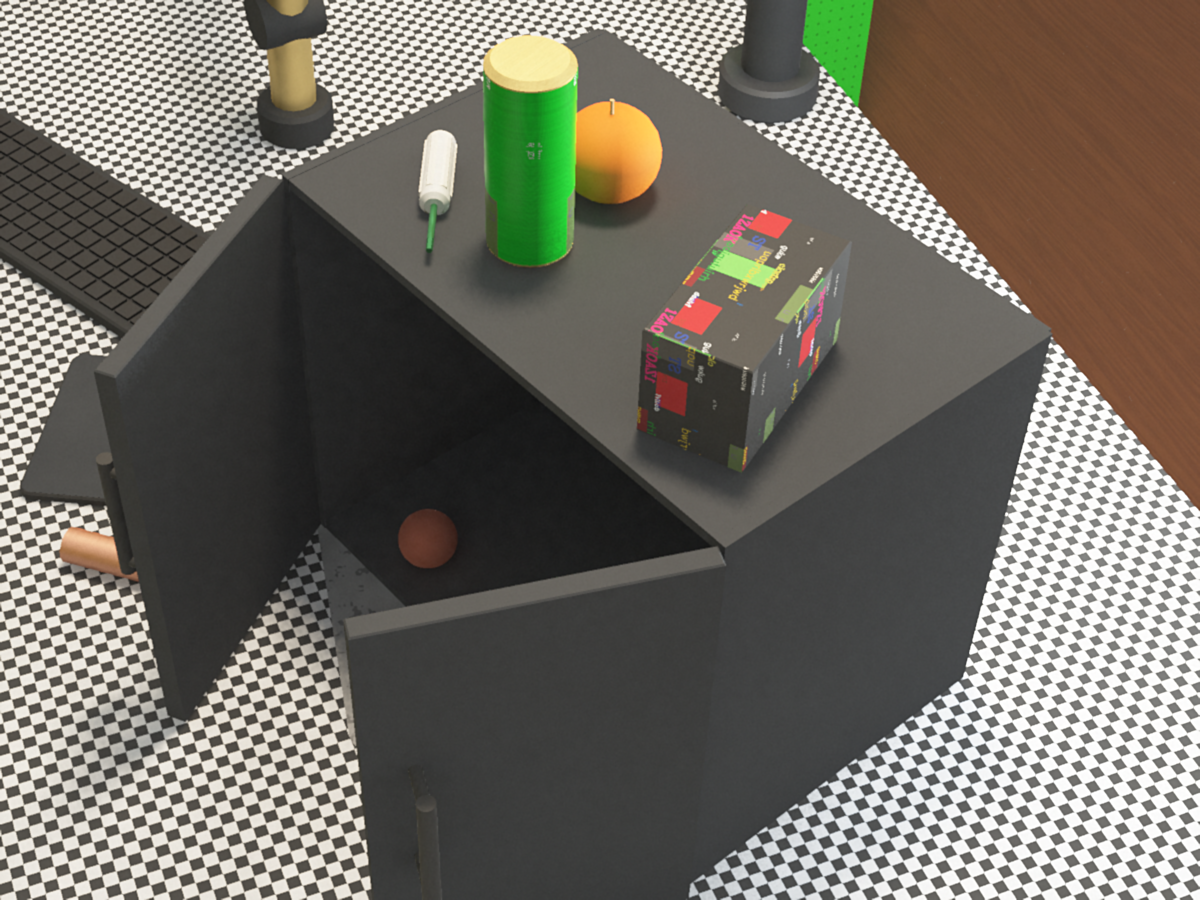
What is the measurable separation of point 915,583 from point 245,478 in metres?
0.447

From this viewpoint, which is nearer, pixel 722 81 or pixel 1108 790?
pixel 1108 790

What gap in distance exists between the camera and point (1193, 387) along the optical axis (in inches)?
111.01

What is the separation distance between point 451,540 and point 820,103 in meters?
0.678

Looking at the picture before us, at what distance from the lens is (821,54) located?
115.40 inches

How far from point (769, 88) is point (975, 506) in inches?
27.82

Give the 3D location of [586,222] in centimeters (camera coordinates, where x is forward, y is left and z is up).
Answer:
(120.6, 0.8, 14.0)

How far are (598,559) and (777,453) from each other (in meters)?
0.386

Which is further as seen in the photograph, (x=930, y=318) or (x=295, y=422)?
(x=295, y=422)

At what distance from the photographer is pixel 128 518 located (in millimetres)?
1188

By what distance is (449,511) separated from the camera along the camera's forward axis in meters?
1.464

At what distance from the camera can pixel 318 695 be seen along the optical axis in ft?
4.430

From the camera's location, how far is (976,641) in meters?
1.400

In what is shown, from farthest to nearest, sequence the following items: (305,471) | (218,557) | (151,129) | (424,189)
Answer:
1. (151,129)
2. (305,471)
3. (218,557)
4. (424,189)

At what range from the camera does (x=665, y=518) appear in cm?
146.5

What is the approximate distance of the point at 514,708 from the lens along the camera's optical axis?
1.049 m

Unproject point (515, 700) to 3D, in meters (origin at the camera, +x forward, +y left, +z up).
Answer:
(1.044, 0.045, -0.134)
